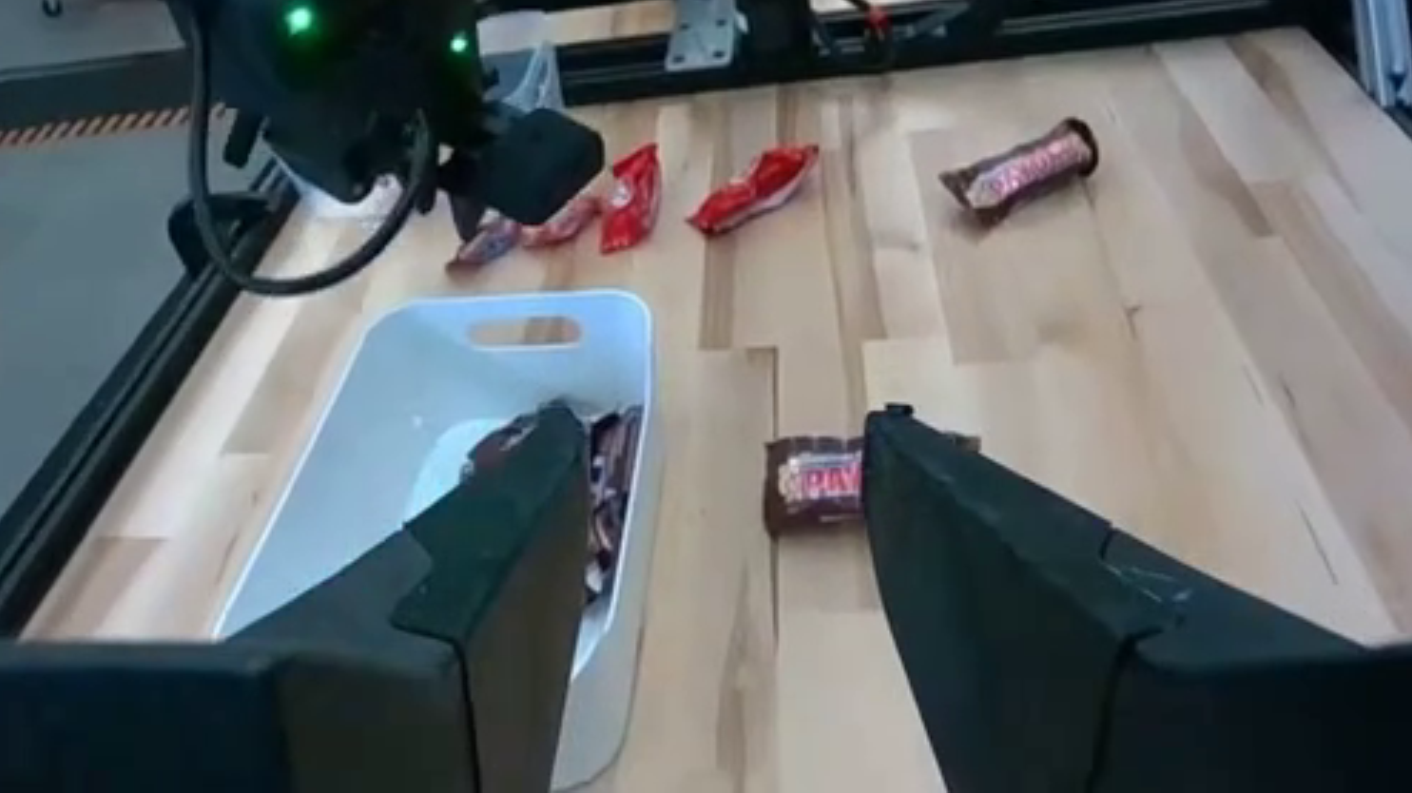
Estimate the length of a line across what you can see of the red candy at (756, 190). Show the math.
Real size ≈ 9.3 cm
Opposite edges: (702, 233), (814, 146)
Apparent size = √((814 − 702)² + (233 − 146)²) = 142 px
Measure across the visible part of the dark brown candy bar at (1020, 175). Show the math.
Real size ≈ 8.5 cm
Opposite edges: (962, 201), (1093, 144)
Apparent size = √((1093 − 962)² + (201 − 144)²) = 143 px
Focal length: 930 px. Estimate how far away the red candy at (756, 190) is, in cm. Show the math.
Distance = focal length × real size / apparent size = 930 × 9.3 / 142 = 60.9 cm
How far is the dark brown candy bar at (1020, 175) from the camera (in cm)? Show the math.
Distance = focal length × real size / apparent size = 930 × 8.5 / 143 = 55.3 cm
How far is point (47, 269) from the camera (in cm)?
232.9
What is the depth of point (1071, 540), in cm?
7.3
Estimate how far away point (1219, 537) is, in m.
0.365
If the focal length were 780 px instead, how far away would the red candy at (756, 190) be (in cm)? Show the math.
Distance = focal length × real size / apparent size = 780 × 9.3 / 142 = 51.1 cm
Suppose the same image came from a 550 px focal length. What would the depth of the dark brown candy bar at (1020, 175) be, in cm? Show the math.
Distance = focal length × real size / apparent size = 550 × 8.5 / 143 = 32.7 cm
